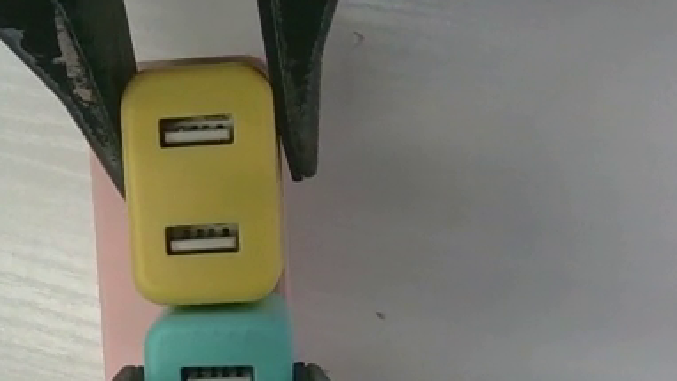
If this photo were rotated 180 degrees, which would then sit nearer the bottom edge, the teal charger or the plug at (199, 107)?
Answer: the plug
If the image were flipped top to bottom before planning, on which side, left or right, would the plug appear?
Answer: left
